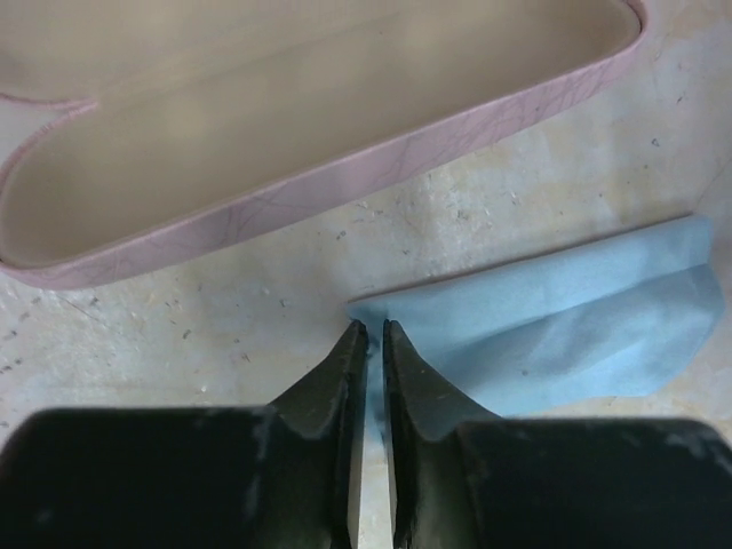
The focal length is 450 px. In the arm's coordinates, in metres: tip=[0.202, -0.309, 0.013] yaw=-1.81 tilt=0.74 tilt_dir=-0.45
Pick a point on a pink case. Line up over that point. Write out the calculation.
Pink case: at (299, 197)
Where the gripper would land: (372, 329)
Offset right in the picture ≈ -0.024 m
Offset up in the picture ≈ 0.044 m
Picture right, in the arm's axes = (cos(yaw), sin(yaw)) = (cos(-1.81), sin(-1.81)) = (-0.237, -0.972)
Picture up, in the arm's axes = (-sin(yaw), cos(yaw)) = (0.972, -0.237)
Move = offset right × picture right + offset up × picture up = -0.024 × (-0.237, -0.972) + 0.044 × (0.972, -0.237) = (0.048, 0.013) m
Goal = tip + move = (0.202, -0.309) + (0.048, 0.013) = (0.250, -0.296) m
Distance to move = √(0.048² + 0.013²) = 0.050 m
Lined up before moving (within 0.02 m)? 0.050 ≥ 0.02, so no
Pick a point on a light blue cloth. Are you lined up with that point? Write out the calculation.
Light blue cloth: at (609, 317)
Where the gripper would land: (372, 329)
Offset right in the picture ≈ 0.086 m
Offset up in the picture ≈ 0.001 m
Picture right, in the arm's axes = (cos(yaw), sin(yaw)) = (cos(-1.81), sin(-1.81)) = (-0.237, -0.972)
Picture up, in the arm's axes = (-sin(yaw), cos(yaw)) = (0.972, -0.237)
Move = offset right × picture right + offset up × picture up = 0.086 × (-0.237, -0.972) + 0.001 × (0.972, -0.237) = (-0.019, -0.084) m
Goal = tip + move = (0.202, -0.309) + (-0.019, -0.084) = (0.183, -0.393) m
Distance to move = √((-0.019)² + (-0.084)²) = 0.086 m
Lined up (within 0.02 m)? 0.086 ≥ 0.02, so no
